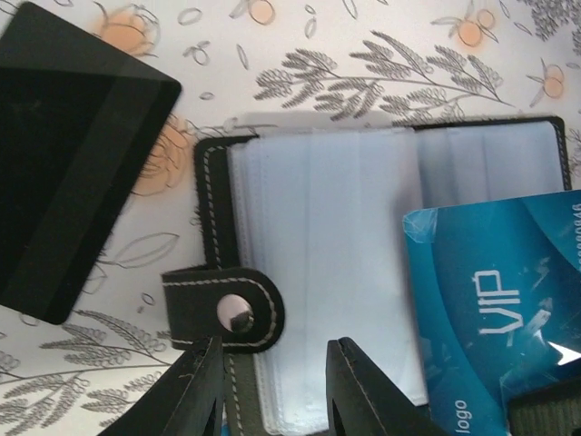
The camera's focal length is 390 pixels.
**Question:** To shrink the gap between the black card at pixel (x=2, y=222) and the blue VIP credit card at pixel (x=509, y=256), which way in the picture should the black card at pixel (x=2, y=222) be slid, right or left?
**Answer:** right

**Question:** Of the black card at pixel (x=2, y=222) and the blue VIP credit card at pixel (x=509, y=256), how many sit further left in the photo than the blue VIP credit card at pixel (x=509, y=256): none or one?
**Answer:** one

